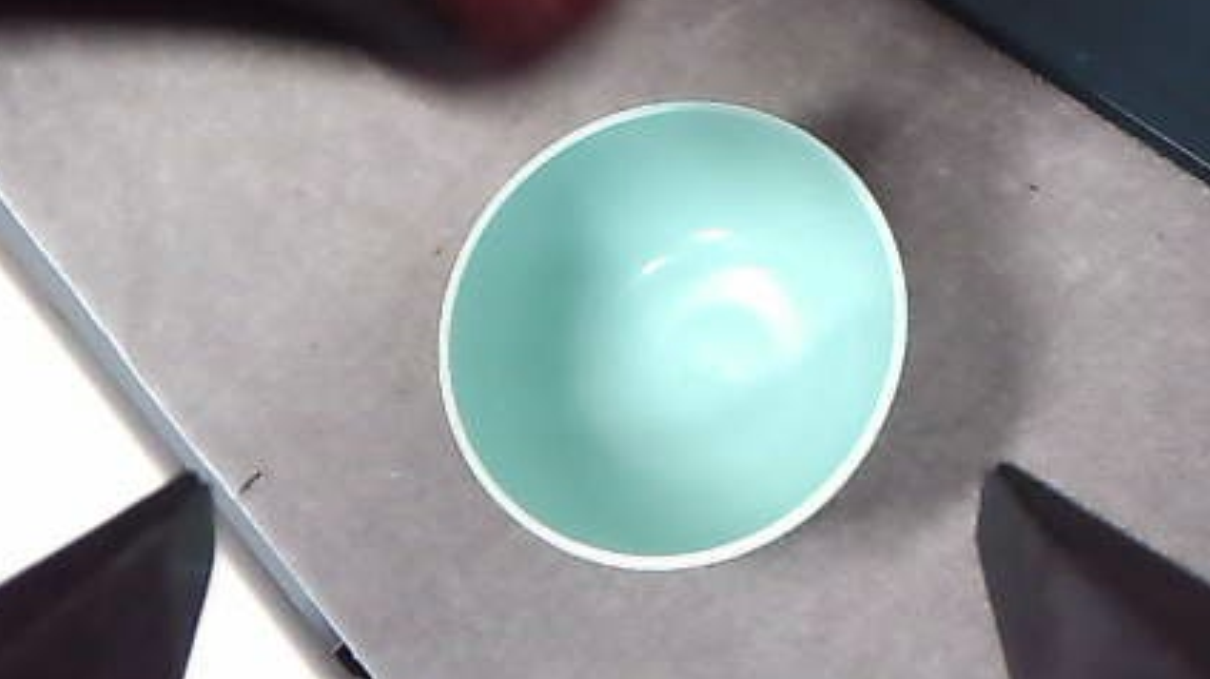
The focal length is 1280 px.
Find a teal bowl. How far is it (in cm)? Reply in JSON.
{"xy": [672, 318], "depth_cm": 37.6}
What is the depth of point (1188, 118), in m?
0.347
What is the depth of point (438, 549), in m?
0.375
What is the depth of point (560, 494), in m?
0.327
